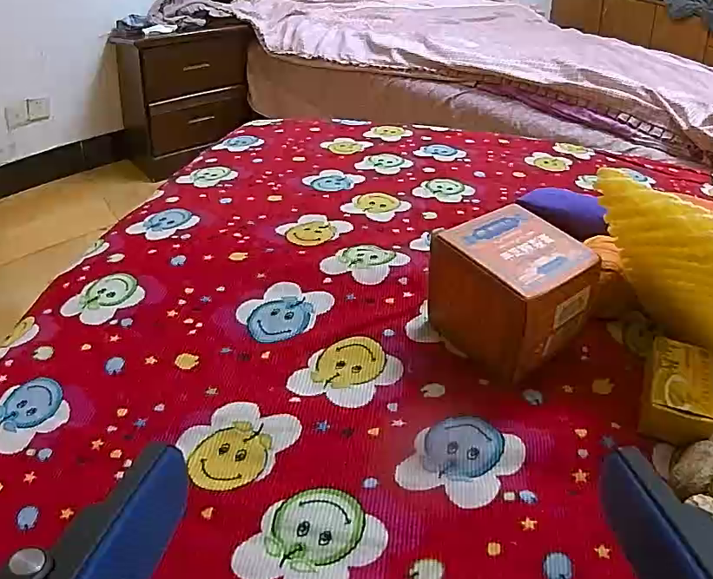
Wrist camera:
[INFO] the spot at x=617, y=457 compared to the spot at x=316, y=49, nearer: The spot at x=617, y=457.
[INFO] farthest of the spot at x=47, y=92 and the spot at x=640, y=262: The spot at x=47, y=92.
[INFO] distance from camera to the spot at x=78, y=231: 1.47m.
